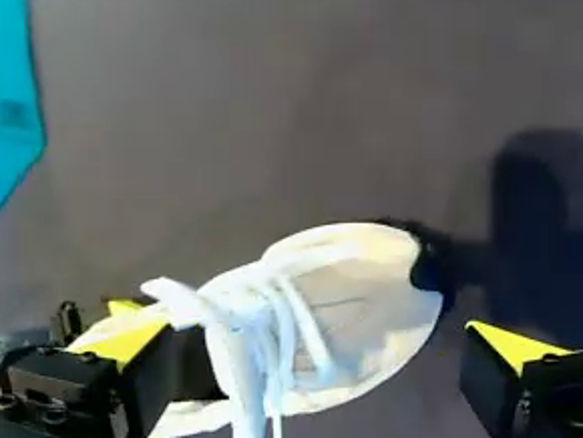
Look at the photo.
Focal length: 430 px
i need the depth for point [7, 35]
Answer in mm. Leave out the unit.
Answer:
416
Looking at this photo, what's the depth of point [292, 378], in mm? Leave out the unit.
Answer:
199
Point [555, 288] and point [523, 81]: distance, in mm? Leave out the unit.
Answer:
125
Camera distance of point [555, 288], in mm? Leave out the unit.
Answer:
212
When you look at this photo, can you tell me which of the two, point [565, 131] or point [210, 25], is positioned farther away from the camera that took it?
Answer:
point [210, 25]
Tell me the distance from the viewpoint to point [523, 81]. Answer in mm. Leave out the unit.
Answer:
215
